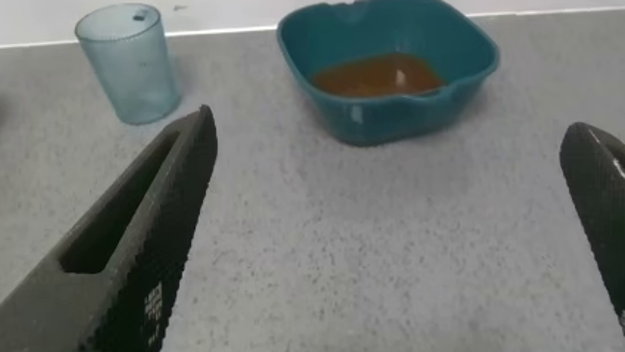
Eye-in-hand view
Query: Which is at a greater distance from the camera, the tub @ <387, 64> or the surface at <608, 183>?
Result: The tub @ <387, 64>.
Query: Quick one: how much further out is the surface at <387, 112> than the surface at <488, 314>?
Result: 3.3 inches.
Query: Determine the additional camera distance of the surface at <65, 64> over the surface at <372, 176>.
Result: 7.7 inches.
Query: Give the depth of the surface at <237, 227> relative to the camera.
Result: 16.9 inches.
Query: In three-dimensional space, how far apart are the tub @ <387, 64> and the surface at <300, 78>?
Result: 7.3 inches.
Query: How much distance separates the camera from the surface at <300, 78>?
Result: 17.6 inches.
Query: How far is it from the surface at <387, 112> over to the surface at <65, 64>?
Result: 18.4 inches.
